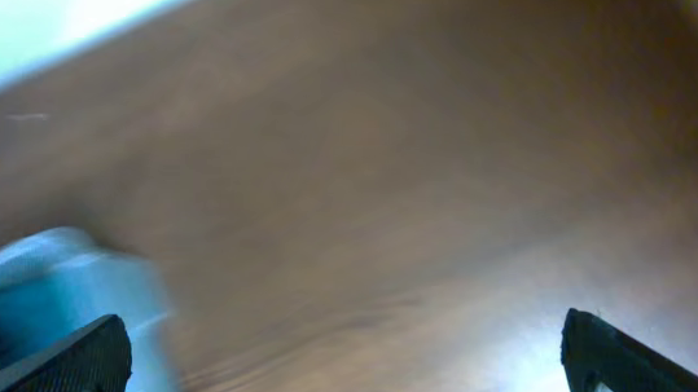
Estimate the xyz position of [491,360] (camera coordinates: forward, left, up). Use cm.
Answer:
(40.3, -13.3, -15.4)

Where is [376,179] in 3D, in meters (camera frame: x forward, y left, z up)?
(0.432, -0.027, 0.017)

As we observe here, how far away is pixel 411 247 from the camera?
0.421 m

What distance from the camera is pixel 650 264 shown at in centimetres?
40.8

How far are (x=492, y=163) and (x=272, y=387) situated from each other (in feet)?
1.019

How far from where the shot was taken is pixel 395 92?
0.444 m

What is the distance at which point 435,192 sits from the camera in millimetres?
427

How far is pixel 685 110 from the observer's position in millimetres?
426

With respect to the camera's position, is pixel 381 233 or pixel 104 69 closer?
pixel 381 233

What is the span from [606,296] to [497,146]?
173mm

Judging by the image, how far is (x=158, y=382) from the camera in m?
0.412

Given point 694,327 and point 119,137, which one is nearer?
point 694,327

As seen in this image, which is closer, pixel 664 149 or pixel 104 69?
pixel 664 149

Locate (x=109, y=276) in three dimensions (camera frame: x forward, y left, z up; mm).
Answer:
(406, 238, -80)

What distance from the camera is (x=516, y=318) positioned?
407 millimetres

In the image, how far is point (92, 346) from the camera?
0.074 metres

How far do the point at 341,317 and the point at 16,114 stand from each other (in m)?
0.438

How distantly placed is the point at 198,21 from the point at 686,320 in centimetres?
57.9

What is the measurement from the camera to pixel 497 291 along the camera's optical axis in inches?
16.19

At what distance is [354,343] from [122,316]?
22.9cm

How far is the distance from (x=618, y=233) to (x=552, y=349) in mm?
128
